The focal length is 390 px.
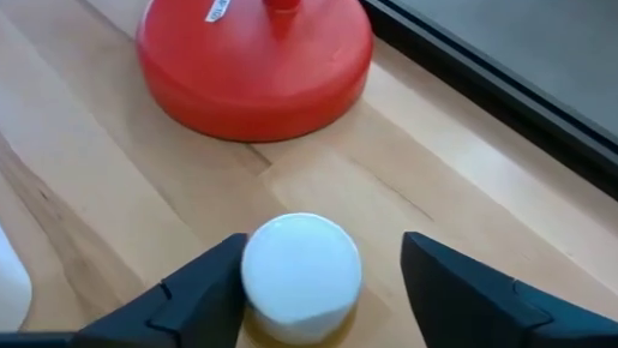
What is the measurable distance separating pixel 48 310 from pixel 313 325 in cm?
14.7

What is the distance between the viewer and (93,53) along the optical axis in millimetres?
253

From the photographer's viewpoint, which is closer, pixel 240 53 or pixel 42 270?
pixel 42 270

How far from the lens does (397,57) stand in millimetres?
270

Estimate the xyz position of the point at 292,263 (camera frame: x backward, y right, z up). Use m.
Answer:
(-0.085, -0.004, -0.020)

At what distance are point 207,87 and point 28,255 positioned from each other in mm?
120

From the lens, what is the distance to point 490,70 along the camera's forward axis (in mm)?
246

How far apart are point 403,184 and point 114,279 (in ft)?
0.503

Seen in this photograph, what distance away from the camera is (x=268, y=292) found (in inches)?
3.21

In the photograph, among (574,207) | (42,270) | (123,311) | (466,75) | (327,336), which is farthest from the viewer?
(466,75)

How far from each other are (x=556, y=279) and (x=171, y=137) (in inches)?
8.45

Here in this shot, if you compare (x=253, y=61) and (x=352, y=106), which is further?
(x=352, y=106)

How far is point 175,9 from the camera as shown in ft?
0.790

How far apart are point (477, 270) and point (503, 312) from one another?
17mm

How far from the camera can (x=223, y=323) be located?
0.078m

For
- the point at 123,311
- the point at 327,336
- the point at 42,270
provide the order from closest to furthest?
the point at 123,311, the point at 327,336, the point at 42,270

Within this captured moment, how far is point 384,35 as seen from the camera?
27.5cm

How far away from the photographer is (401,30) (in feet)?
0.873

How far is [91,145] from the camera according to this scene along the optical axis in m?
0.214

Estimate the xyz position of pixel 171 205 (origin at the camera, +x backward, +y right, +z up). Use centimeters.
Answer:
(-19.8, -7.1, -1.6)

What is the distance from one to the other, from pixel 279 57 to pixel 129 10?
13.6 cm

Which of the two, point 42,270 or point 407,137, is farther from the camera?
point 407,137

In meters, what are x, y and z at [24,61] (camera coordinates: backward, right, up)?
(-0.245, -0.183, 0.072)
